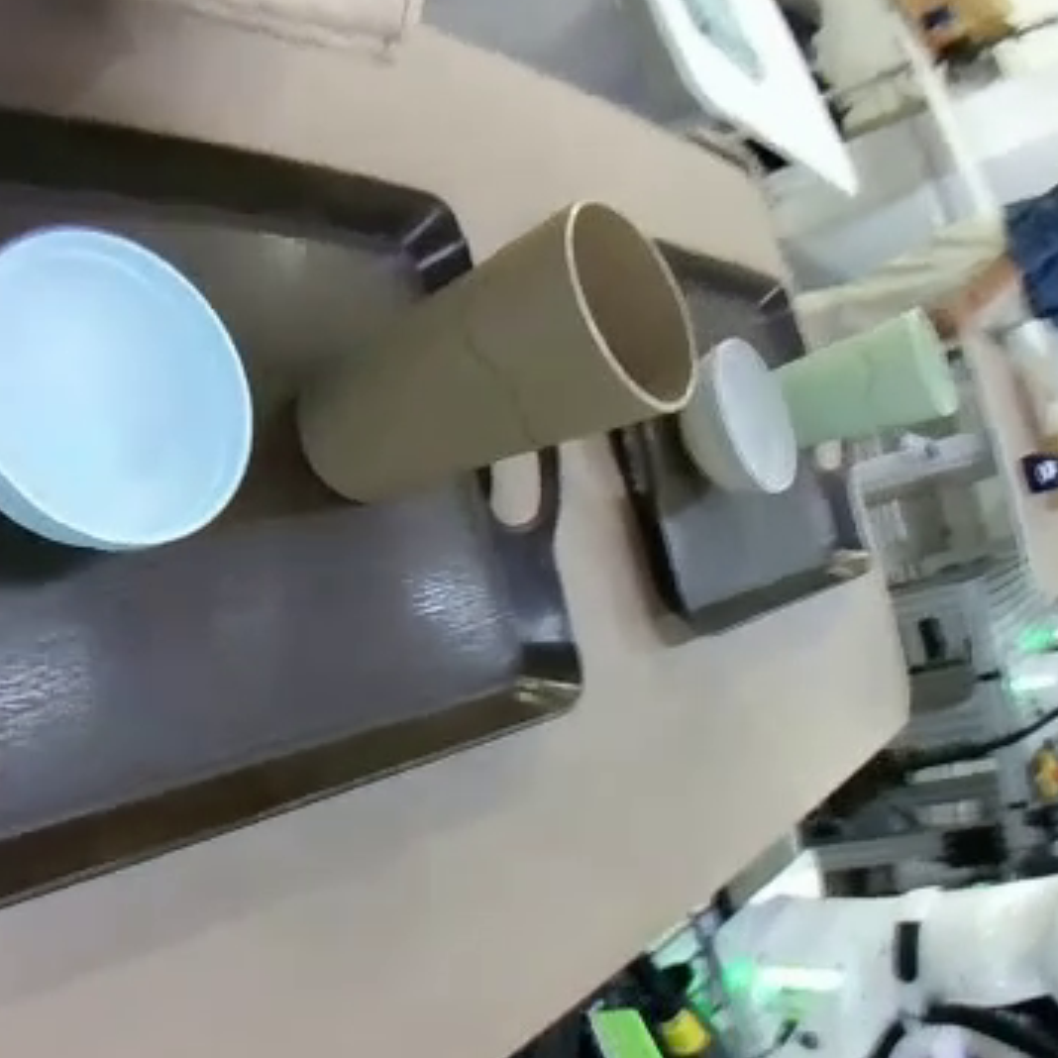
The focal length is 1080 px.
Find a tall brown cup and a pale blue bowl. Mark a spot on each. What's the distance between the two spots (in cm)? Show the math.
Tall brown cup: pixel (488, 364), depth ≈ 38.4 cm
Pale blue bowl: pixel (96, 387), depth ≈ 36.5 cm
Gap across the image ≈ 14.1 cm
Depth gap = 38.4 − 36.5 = 1.9 cm
Straight-line distance = √(gap across the image² + depth gap²) = √(14.1² + 1.9²) = 14.2 cm
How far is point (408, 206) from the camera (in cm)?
53.3
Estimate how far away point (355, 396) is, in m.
0.436
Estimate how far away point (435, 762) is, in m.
0.504
